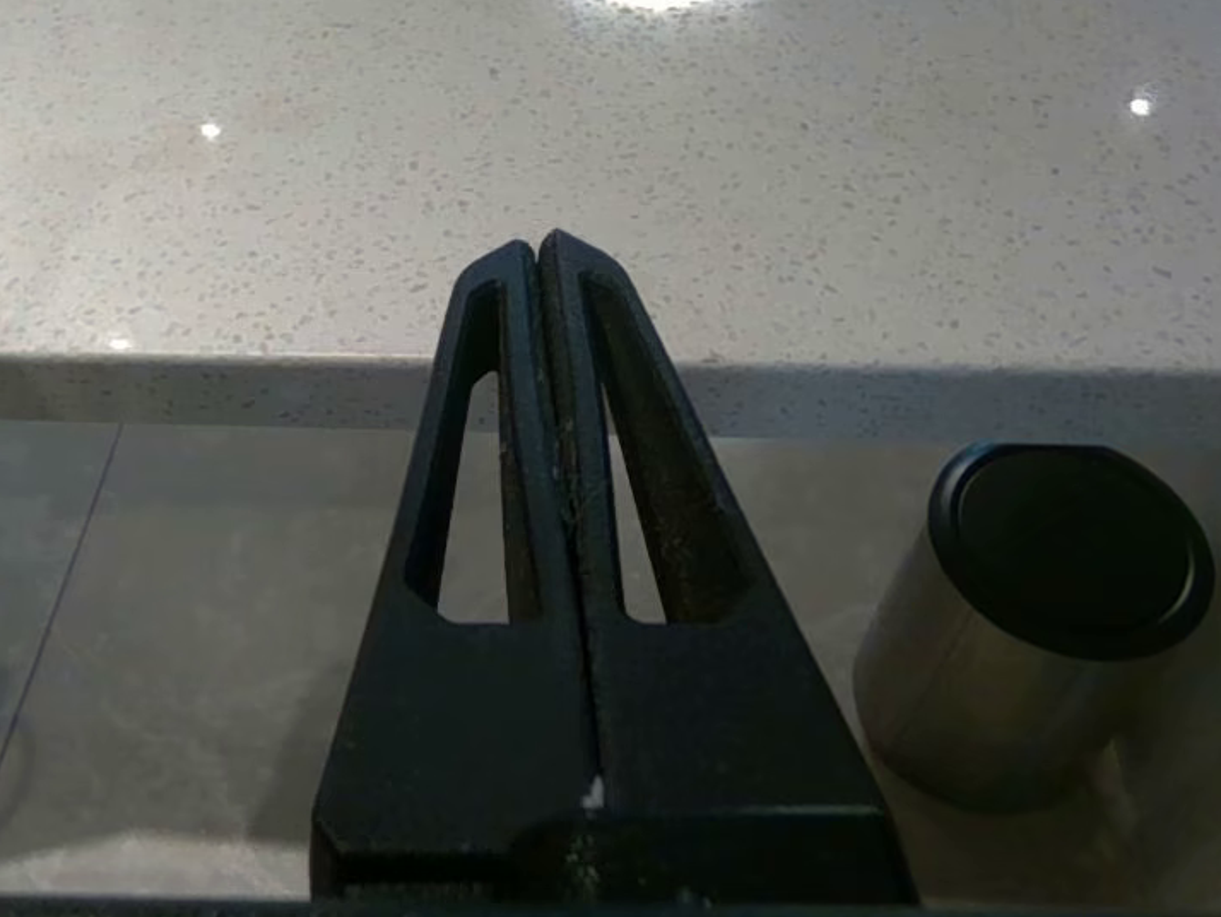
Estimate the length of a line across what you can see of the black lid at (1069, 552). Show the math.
Real span ≈ 20.0 cm
Endpoints: (936, 552), (1209, 552)
Span in the image = 1209 - 936 = 273 px
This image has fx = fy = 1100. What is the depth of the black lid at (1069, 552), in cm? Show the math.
Distance from the camera = focal length × real span / span in the image = 1100 × 20.0 / 273 = 80.6 cm
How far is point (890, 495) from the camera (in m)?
1.203
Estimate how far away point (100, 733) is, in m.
1.109
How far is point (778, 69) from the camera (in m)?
0.416
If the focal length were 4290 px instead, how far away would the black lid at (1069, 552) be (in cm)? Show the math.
Distance from the camera = focal length × real span / span in the image = 4290 × 20.0 / 273 = 314.3 cm
